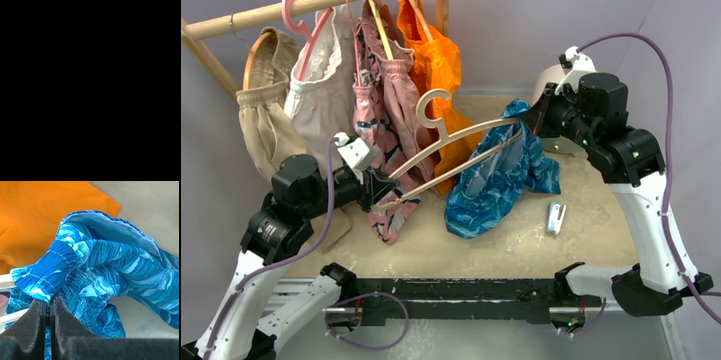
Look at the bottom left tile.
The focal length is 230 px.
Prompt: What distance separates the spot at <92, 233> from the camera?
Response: approximately 212 mm

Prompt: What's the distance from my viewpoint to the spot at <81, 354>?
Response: approximately 34 mm

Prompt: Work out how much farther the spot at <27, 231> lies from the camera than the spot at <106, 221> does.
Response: approximately 116 mm

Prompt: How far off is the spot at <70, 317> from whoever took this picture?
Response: approximately 99 mm

